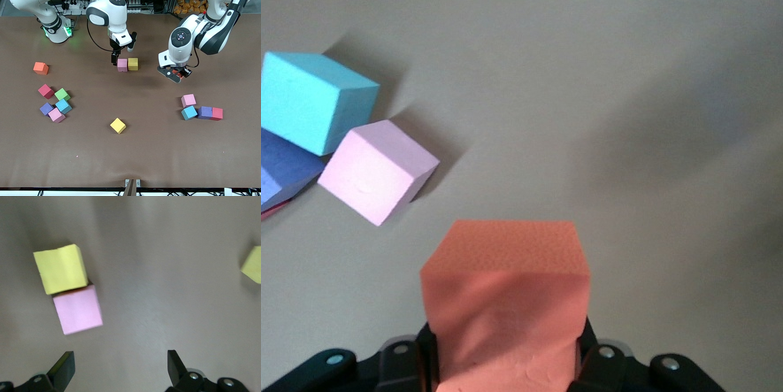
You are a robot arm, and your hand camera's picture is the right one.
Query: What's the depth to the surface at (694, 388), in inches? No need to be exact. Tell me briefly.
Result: Estimated at 4 in.
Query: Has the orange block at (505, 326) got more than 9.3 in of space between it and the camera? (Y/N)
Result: N
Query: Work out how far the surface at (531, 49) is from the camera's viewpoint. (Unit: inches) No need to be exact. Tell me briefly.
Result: 11 in from the camera.
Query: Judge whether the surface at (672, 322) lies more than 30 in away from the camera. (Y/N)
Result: N
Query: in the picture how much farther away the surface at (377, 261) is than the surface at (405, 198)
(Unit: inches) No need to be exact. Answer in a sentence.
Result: I'd say 3 in.
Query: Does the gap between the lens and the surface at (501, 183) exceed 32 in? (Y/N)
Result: N
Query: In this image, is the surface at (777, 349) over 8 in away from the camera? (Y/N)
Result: Y
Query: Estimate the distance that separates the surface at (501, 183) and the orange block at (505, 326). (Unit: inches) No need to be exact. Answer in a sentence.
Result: I'd say 9 in.
